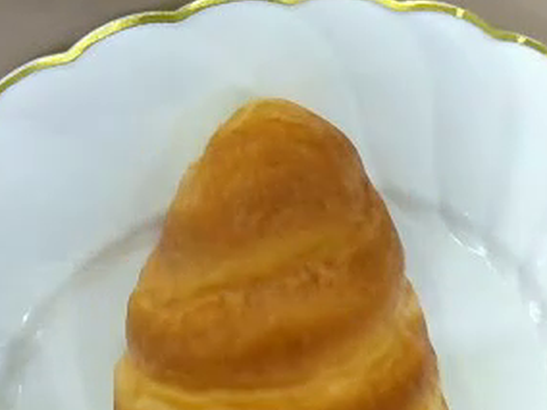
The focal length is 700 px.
Operator: The point at (226, 54) — depth?
a) 5.8 cm
b) 8.2 cm
c) 11.8 cm
d) 16.8 cm
Robot: c
Operator: The point at (101, 112) — depth?
a) 11.7 cm
b) 6.2 cm
Robot: a
Operator: The point at (268, 120) — depth?
a) 4.2 cm
b) 6.8 cm
c) 10.9 cm
d) 2.6 cm
Robot: c
Operator: The point at (99, 256) — depth?
a) 2.8 cm
b) 7.8 cm
c) 12.8 cm
d) 4.7 cm
Robot: c
Operator: The point at (74, 27) — depth?
a) 2.8 cm
b) 4.6 cm
c) 7.6 cm
d) 12.6 cm
Robot: d
Operator: The point at (178, 176) — depth?
a) 5.8 cm
b) 12.5 cm
Robot: b
